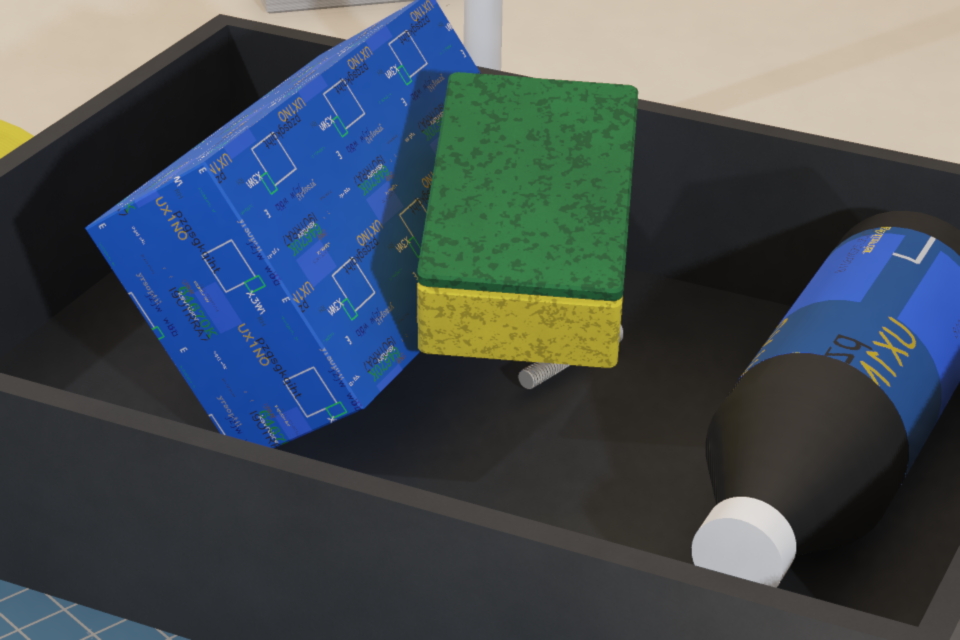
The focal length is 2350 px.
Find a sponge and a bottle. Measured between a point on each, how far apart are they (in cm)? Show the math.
Sponge: at (528, 220), depth ≈ 80.9 cm
Bottle: at (836, 400), depth ≈ 76.1 cm
Difference in the image plane ≈ 11.6 cm
Depth difference = 80.9 − 76.1 = 4.8 cm
Distance = √(difference in the image plane² + depth difference²) = √(11.6² + 4.8²) = 12.6 cm
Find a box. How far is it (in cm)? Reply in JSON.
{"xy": [297, 234], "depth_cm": 80.5}
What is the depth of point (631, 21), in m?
1.209
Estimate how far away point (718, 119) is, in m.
0.925
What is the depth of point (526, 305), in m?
0.795
